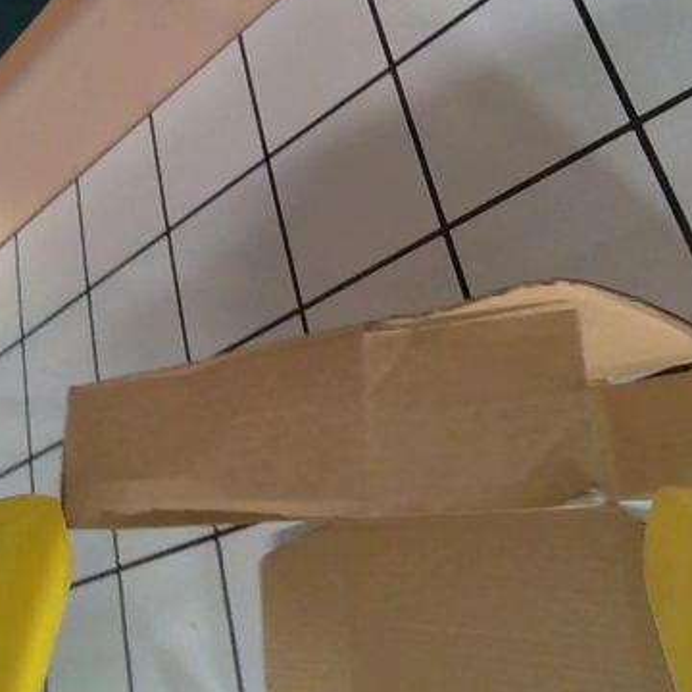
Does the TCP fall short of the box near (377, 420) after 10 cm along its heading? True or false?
False

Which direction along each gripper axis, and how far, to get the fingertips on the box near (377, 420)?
Right by 0.8 cm / down by 4.9 cm / forward by 8.3 cm

